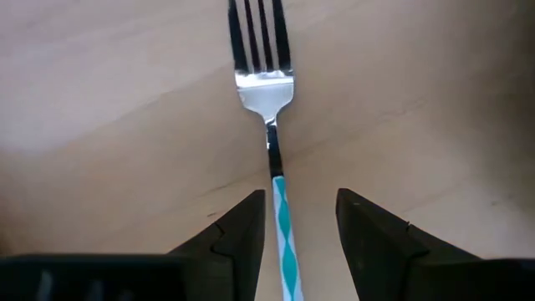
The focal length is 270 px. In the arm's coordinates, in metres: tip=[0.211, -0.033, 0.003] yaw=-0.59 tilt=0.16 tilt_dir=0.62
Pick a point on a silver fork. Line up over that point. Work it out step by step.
Silver fork: at (265, 84)
Spot straight below the gripper: (290, 189)
Error right in the picture ≈ -0.011 m
Error up in the picture ≈ 0.047 m
Picture right, in the arm's axes = (cos(yaw), sin(yaw)) = (cos(-0.59), sin(-0.59)) = (0.831, -0.556)
Picture up, in the arm's axes = (-sin(yaw), cos(yaw)) = (0.556, 0.831)
Move = error right · picture right + error up · picture up = -0.011 · (0.831, -0.556) + 0.047 · (0.556, 0.831) = (0.017, 0.045) m
New position = tip + move = (0.211, -0.033) + (0.017, 0.045) = (0.228, 0.012) m
Distance to move = √(0.017² + 0.045²) = 0.048 m
Lined up to begin with (within 0.02 m)? 0.048 ≥ 0.02, so no
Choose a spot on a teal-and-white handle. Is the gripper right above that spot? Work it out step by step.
Teal-and-white handle: at (282, 219)
Spot straight below the gripper: (290, 189)
Error right in the picture ≈ -0.004 m
Error up in the picture ≈ -0.014 m
Picture right, in the arm's axes = (cos(yaw), sin(yaw)) = (cos(-0.59), sin(-0.59)) = (0.831, -0.556)
Picture up, in the arm's axes = (-sin(yaw), cos(yaw)) = (0.556, 0.831)
Move = error right · picture right + error up · picture up = -0.004 · (0.831, -0.556) + (-0.014) · (0.556, 0.831) = (-0.011, -0.009) m
New position = tip + move = (0.211, -0.033) + (-0.011, -0.009) = (0.200, -0.042) m
Distance to move = √((-0.011)² + (-0.009)²) = 0.014 m
Lined up (within 0.02 m)? 0.014 < 0.02, so yes
